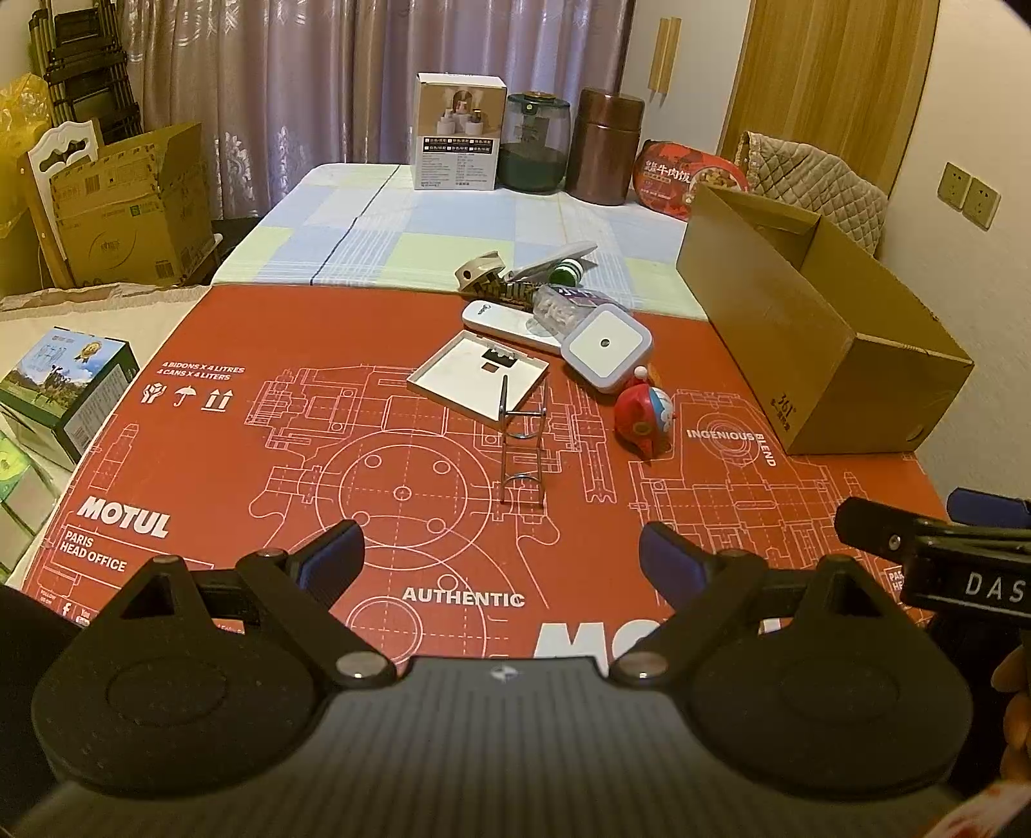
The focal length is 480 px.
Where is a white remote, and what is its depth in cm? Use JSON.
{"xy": [506, 325], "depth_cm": 43.7}
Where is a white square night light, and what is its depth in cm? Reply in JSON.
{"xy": [606, 345], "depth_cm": 38.9}
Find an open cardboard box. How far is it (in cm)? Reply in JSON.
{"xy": [812, 322], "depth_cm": 32.9}
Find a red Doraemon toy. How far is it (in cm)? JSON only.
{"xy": [644, 420], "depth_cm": 33.4}
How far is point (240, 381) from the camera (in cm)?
36.4
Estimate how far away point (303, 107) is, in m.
1.320
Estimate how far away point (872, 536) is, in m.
0.140
